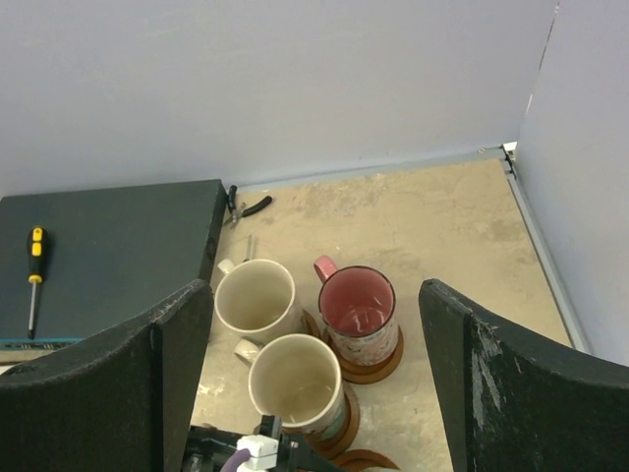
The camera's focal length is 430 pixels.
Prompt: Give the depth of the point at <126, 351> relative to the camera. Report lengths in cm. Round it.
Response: Approx. 8 cm.

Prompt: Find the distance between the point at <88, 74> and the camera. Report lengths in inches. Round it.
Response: Approx. 24 in.

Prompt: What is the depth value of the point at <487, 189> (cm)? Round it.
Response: Approx. 69 cm.

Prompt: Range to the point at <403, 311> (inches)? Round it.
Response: Approx. 23 in.

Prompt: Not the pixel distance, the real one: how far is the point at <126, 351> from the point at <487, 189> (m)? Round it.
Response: Approx. 0.69 m.

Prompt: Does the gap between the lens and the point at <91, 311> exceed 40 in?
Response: Nope.

